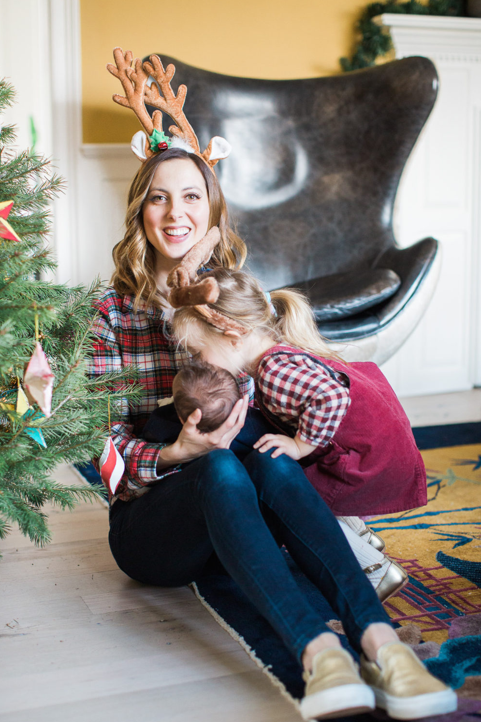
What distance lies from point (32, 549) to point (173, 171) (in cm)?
96

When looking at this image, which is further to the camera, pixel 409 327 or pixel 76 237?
pixel 76 237

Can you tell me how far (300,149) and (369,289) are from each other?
82cm

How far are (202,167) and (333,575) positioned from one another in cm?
96

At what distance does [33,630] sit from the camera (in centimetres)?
131

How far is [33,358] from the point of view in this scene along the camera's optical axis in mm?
1092

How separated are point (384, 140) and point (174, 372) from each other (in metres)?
1.64

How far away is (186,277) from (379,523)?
2.97 feet

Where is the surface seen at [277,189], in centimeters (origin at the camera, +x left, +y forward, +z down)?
(-15, 283, -69)

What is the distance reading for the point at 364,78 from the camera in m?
2.76

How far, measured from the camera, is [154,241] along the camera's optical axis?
155 centimetres

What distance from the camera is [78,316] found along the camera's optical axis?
4.71ft

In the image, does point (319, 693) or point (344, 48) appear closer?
point (319, 693)

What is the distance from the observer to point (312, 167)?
283cm

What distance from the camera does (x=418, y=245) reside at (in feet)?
8.20

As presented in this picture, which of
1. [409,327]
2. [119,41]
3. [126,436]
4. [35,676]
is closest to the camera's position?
[35,676]

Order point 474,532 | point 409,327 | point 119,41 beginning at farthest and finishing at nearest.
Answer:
1. point 119,41
2. point 409,327
3. point 474,532

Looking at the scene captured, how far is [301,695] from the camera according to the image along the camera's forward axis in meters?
1.06

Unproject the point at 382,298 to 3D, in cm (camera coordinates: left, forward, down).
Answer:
(-47, 235, -21)

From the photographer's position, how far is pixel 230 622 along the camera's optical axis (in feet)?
4.30

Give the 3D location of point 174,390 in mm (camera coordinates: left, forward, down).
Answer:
(116, 1234, 52)

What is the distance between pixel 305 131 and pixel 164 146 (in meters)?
1.34

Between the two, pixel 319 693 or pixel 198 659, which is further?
pixel 198 659
